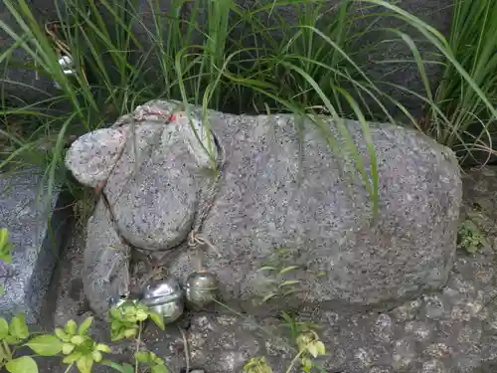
The distance between the camera and the silver metal bell seen at x=165, y=299 comes out to 4.0 ft.
The distance between the lens and pixel x=442, y=223 is 4.1 ft.
The distance from the silver metal bell seen at x=165, y=299 to pixel x=437, y=293 is 1.4 ft.
